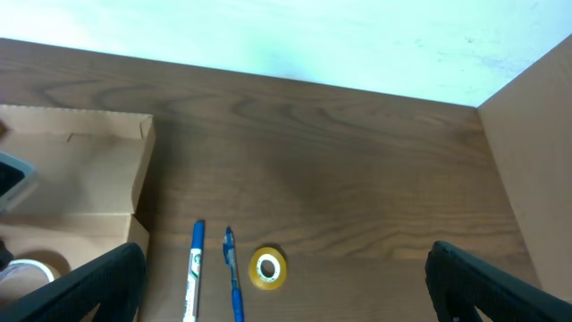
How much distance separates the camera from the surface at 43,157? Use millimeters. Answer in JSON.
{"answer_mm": 367}
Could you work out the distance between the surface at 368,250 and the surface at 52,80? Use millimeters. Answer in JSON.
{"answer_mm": 616}
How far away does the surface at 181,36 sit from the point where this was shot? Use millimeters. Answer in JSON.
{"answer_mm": 517}
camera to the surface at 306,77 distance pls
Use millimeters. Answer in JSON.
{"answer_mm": 605}
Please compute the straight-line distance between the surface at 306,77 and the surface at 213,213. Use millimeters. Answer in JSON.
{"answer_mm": 336}
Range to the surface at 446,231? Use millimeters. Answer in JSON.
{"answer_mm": 515}
